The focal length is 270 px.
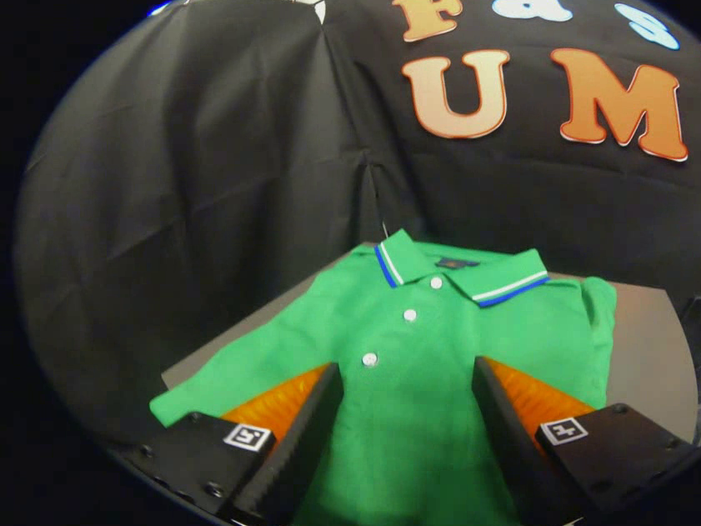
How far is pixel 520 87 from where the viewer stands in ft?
1.588

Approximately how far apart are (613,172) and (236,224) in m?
1.047

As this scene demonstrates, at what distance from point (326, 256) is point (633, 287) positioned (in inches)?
34.34

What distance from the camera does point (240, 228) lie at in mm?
734

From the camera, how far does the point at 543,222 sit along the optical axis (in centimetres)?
64.6

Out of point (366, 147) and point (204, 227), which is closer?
point (204, 227)

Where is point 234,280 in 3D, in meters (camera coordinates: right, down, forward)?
(-0.340, 0.057, 0.745)

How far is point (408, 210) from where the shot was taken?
3.227 feet

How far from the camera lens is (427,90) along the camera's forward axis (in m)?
0.682

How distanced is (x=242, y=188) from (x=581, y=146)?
0.941m

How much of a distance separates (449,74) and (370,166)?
0.482m

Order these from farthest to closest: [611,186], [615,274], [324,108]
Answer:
[324,108] > [615,274] > [611,186]

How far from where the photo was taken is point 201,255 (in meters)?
0.660

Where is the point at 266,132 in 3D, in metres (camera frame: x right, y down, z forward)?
(-0.278, -0.444, 0.721)

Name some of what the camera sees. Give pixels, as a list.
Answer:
- grey table (646, 351)
- green polo shirt (408, 368)

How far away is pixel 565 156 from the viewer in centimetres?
50.6

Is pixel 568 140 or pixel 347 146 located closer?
pixel 568 140

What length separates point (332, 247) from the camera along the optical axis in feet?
3.164
